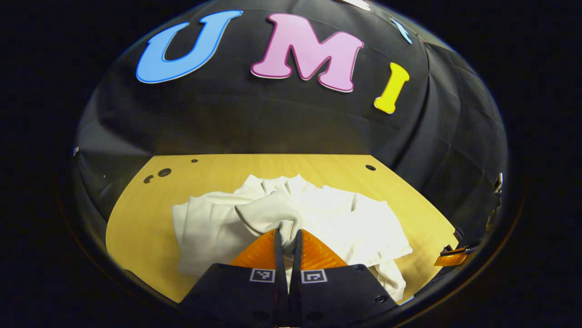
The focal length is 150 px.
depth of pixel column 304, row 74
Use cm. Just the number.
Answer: 35.6
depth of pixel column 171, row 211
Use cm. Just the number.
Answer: 24.8
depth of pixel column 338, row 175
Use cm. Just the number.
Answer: 49.9
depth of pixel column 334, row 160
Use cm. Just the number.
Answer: 60.4
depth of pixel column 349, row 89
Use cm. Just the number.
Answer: 42.7
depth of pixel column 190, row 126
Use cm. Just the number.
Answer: 38.3
